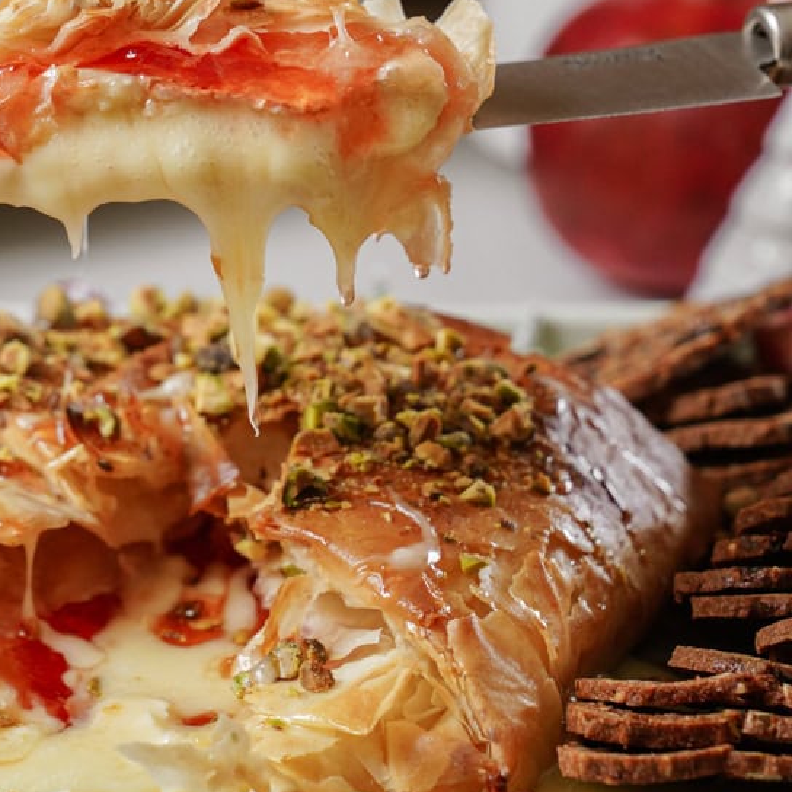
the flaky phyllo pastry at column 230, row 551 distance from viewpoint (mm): 632
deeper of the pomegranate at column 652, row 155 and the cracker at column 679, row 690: pomegranate
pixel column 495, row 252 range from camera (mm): 915
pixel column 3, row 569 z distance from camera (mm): 620
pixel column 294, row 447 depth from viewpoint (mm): 609
